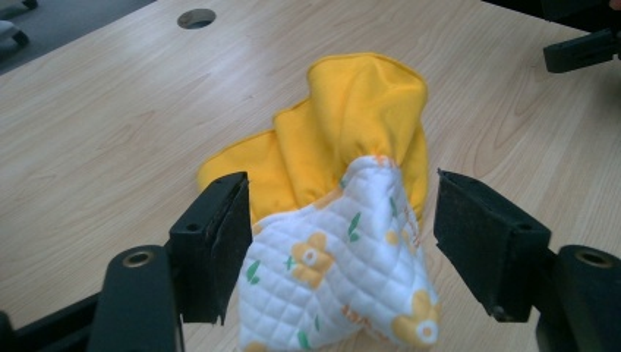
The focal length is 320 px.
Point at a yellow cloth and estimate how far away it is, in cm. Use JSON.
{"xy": [355, 121], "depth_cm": 16.8}
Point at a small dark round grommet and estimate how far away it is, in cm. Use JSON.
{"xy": [196, 18], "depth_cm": 40.4}
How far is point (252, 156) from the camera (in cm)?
23.1
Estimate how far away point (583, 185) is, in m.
0.24
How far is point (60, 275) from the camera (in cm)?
21.6
